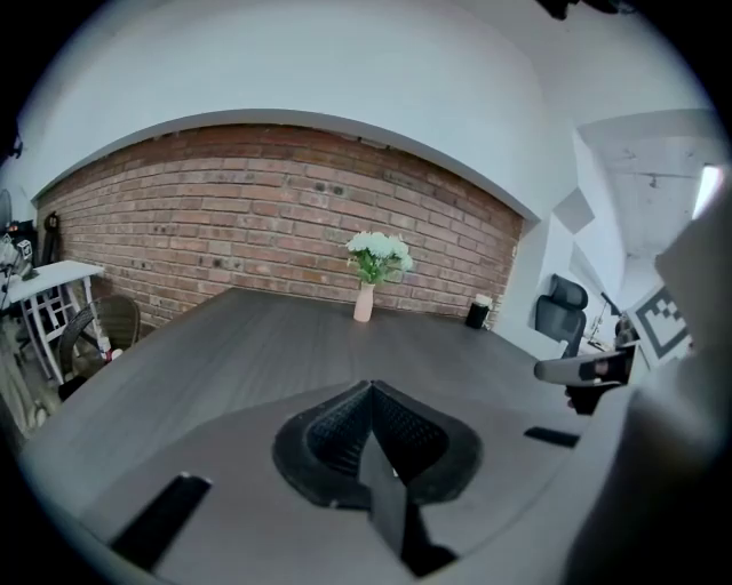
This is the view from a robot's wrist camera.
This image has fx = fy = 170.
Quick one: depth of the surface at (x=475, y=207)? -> 28.8 inches
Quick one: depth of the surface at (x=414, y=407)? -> 2.9 inches
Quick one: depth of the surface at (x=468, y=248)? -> 30.7 inches
